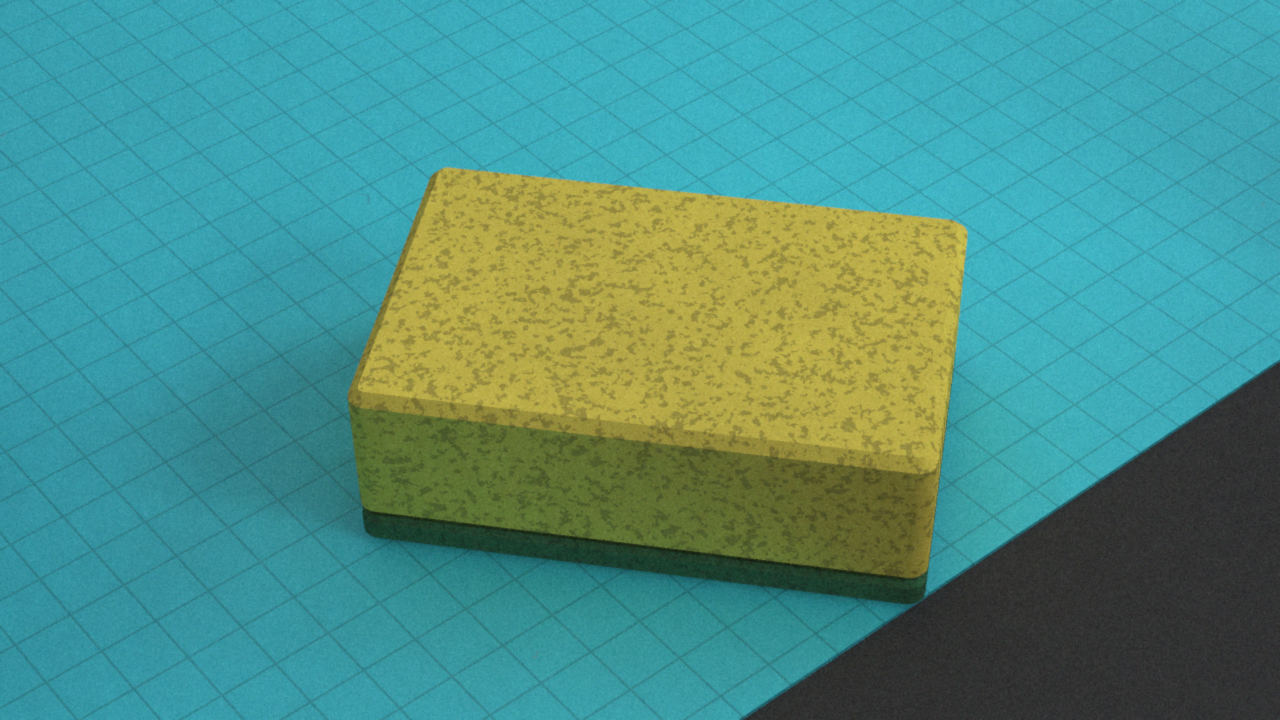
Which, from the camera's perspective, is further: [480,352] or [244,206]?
[244,206]

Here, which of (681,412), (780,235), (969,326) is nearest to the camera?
(681,412)

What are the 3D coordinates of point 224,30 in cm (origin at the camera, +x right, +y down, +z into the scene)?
(-9.6, -7.6, 57.1)

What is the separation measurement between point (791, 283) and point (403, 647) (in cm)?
9.6

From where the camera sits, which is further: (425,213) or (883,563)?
(425,213)

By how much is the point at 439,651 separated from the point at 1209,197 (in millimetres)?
198

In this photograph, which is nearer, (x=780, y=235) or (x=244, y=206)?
(x=780, y=235)

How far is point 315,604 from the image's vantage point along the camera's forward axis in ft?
1.45

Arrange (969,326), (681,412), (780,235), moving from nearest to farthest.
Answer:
(681,412) < (780,235) < (969,326)

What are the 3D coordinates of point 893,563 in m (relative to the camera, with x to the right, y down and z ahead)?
(0.044, 0.036, 0.433)

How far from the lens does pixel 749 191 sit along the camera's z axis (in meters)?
0.53

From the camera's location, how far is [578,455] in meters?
0.43

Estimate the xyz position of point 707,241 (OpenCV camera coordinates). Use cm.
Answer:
(1.3, -2.2, 45.8)

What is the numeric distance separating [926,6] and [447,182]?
0.503ft

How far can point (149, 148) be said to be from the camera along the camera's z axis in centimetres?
53.9

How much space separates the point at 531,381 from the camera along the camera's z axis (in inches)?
16.99

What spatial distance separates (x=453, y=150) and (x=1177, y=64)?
0.16m

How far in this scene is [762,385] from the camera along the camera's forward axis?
0.43 metres

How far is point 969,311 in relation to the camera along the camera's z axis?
497 millimetres

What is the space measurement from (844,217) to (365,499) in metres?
0.10

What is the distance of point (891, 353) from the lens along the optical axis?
43.6cm

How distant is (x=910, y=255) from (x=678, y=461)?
0.06 m

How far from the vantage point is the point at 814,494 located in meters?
0.42
